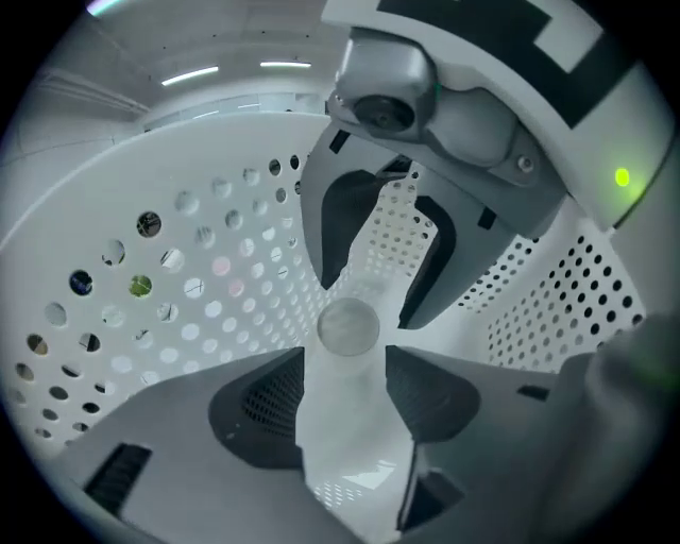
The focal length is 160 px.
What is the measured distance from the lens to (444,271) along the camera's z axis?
0.305ft

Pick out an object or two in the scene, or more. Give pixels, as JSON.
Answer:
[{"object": "cup", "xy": [350, 326]}]

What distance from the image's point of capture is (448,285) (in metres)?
0.10

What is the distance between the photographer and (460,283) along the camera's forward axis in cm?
9.2
